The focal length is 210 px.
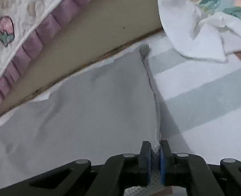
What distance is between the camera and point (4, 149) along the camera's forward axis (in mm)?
386

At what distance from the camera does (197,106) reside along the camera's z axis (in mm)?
248

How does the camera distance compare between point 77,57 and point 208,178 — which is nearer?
point 208,178

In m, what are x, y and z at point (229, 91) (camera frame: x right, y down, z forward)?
(0.133, -0.008, 0.236)

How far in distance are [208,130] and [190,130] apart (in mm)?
21

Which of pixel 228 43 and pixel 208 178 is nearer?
pixel 208 178

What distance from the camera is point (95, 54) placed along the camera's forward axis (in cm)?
51.6

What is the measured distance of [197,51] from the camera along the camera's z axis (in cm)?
31.5

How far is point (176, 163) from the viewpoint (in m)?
0.096

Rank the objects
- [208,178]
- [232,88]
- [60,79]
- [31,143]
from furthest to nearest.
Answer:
[60,79], [31,143], [232,88], [208,178]

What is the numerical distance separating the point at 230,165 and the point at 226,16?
0.319 metres

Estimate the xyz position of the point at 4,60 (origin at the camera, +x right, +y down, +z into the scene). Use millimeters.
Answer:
(-328, -101, 522)

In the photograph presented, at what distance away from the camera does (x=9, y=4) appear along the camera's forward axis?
0.439 metres

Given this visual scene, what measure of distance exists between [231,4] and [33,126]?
1.490ft

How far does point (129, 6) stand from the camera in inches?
17.53

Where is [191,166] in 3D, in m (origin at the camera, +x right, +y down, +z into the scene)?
(0.030, 0.030, 0.085)

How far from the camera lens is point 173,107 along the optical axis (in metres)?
0.268

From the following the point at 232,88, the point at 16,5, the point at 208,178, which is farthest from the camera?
the point at 16,5

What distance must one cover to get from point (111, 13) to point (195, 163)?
0.431 metres

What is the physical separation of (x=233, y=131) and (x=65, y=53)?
0.430 m

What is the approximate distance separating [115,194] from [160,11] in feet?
1.295

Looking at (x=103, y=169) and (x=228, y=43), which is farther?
(x=228, y=43)

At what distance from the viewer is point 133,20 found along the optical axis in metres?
0.467
